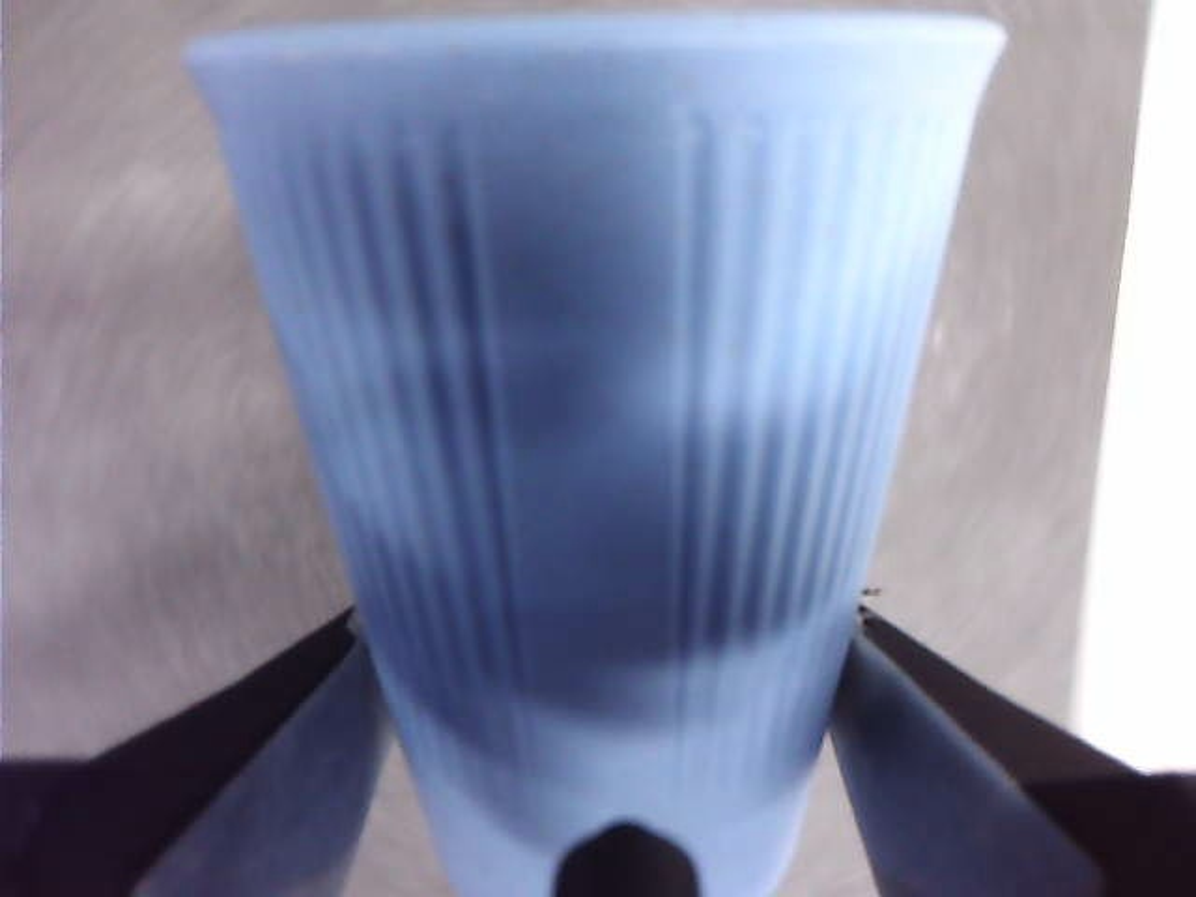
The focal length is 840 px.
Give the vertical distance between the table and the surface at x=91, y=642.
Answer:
0.0 centimetres
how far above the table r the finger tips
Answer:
10.4 centimetres
